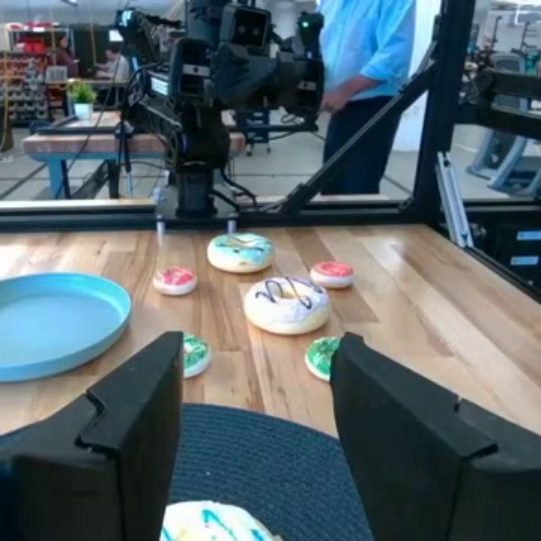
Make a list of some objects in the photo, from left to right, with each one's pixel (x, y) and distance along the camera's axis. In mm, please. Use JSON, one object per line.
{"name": "computer monitor", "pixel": [90, 44], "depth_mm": 4299}
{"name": "white frosted donut", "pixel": [178, 280], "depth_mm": 548}
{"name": "white frosted donut", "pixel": [241, 253], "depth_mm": 603}
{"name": "white frosted donut", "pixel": [286, 305], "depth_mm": 461}
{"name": "dark round placemat", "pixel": [295, 478], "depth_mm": 303}
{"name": "white frosted donut", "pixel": [331, 274], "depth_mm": 564}

